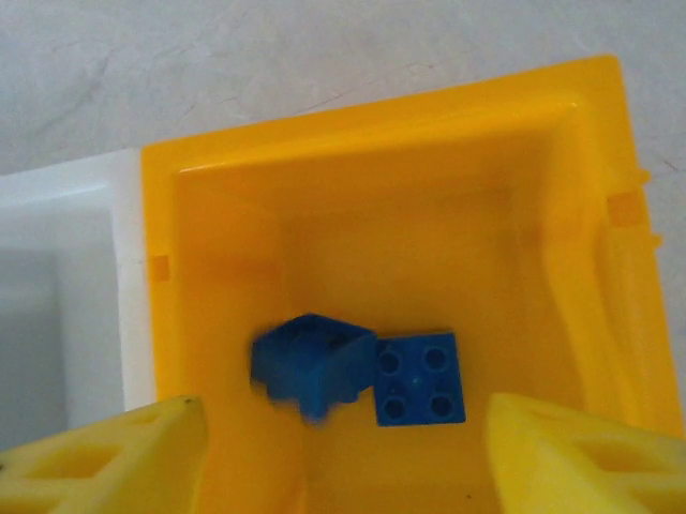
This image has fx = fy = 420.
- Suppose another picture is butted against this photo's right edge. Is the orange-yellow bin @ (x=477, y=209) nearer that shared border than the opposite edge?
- Yes.
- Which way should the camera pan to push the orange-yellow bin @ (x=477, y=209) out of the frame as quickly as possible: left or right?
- Left.
